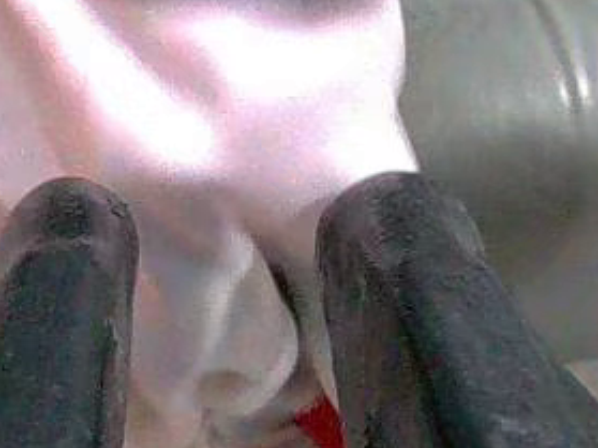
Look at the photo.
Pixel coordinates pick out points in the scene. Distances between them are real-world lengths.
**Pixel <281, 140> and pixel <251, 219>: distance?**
approx. 0.011 meters

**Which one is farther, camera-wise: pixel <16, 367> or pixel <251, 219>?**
pixel <251, 219>

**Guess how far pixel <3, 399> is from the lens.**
approx. 0.060 meters

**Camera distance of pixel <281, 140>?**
approx. 0.112 meters

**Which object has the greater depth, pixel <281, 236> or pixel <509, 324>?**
pixel <281, 236>

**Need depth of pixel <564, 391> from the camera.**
approx. 0.067 meters

